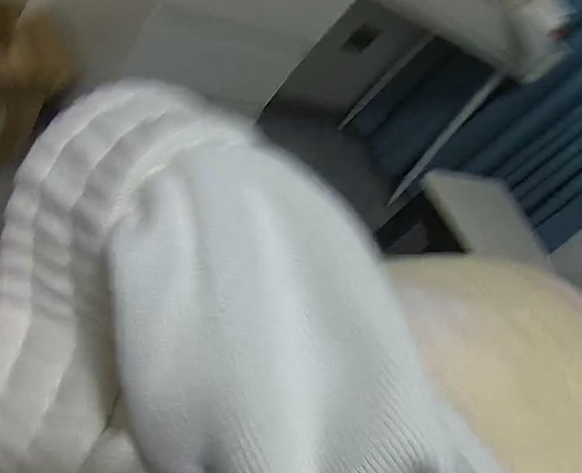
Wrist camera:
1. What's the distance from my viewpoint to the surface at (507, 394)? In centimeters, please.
38.0 centimeters.
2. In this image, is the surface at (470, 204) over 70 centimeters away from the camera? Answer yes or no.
Yes.
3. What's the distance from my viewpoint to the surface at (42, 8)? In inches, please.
46.9 inches.
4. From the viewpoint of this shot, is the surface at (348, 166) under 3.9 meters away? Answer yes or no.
Yes.
